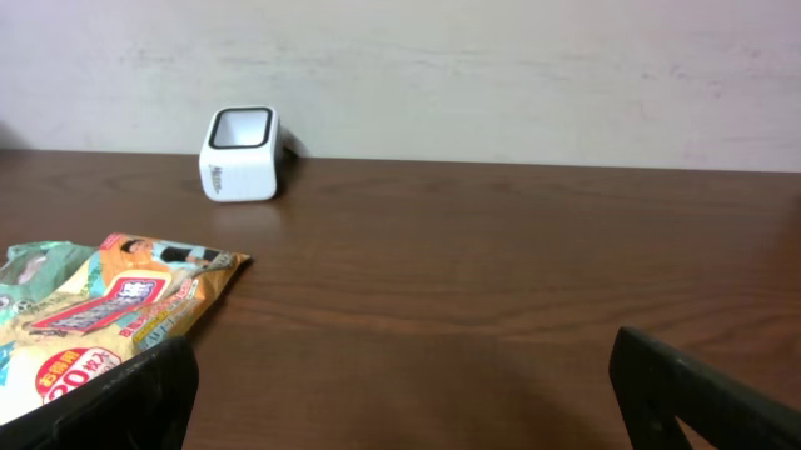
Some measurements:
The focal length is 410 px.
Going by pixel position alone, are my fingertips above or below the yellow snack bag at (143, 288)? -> below
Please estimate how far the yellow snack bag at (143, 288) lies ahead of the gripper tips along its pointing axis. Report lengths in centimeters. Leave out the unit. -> 20.0
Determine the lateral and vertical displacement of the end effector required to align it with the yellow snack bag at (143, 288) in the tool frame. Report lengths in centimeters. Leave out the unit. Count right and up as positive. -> [-20.5, -11.1]
